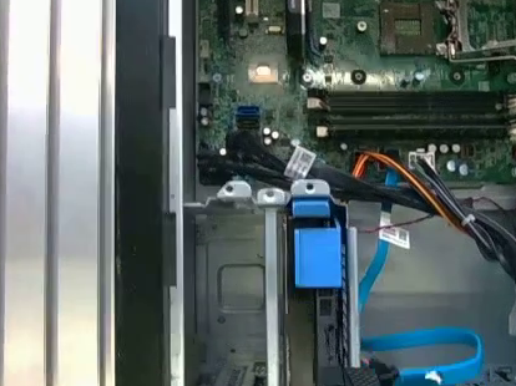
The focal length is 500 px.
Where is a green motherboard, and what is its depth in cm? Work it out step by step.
Position in the image: (403, 46)
Opposite edges: (200, 40), (511, 40)
Apparent size = 511 − 200 = 311 px
Physical size ≈ 23.3 cm
Distance from the camera = focal length × physical size / apparent size = 500 × 23.3 / 311 = 37.5 cm
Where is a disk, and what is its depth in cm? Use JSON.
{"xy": [318, 254], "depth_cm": 22.3}
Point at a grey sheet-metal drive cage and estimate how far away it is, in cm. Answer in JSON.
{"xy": [229, 270], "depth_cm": 37.4}
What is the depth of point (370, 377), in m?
0.159
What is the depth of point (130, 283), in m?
0.202
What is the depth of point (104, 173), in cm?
37.7
